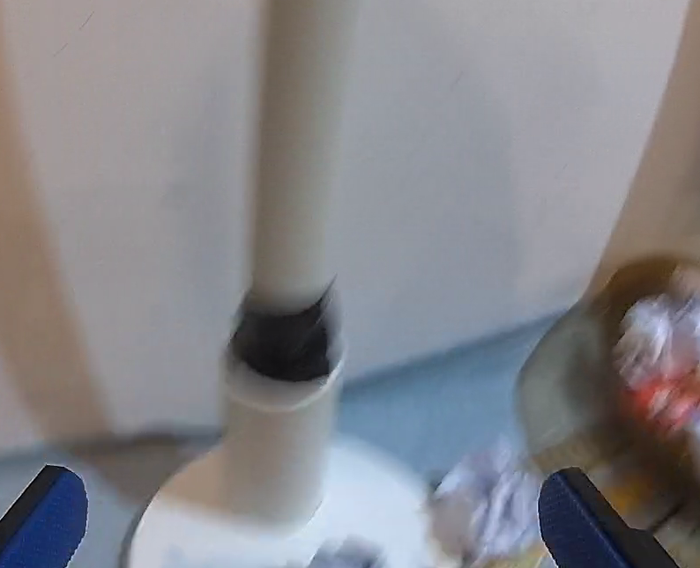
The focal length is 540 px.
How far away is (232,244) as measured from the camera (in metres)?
0.211

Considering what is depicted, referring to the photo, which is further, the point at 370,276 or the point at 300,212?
the point at 370,276

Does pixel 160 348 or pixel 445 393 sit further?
pixel 445 393

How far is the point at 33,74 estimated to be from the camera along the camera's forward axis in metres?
0.139

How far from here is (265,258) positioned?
15.2 centimetres

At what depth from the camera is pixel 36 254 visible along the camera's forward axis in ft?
0.572

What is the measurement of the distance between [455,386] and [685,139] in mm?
237

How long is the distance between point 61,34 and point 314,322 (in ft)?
0.403

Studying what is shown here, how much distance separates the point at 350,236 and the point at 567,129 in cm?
13.0

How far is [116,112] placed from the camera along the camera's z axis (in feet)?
0.524

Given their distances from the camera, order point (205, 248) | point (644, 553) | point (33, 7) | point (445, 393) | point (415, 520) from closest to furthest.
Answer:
point (644, 553) < point (33, 7) < point (205, 248) < point (415, 520) < point (445, 393)

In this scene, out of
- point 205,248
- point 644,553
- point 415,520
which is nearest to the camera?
point 644,553

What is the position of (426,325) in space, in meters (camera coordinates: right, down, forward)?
(0.043, 0.023, 0.302)

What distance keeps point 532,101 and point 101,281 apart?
0.208 m

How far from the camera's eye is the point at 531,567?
0.246 meters

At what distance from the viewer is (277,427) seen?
0.574 feet

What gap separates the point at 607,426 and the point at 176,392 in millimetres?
282

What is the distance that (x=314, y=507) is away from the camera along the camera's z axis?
9.16 inches

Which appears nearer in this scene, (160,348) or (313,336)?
(313,336)

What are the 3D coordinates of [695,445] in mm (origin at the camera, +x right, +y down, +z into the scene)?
(203, 89, 256)

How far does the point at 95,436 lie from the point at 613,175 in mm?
327

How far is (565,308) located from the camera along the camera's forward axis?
36.1cm

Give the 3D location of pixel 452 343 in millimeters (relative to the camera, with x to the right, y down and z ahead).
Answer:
(63, 36, 326)
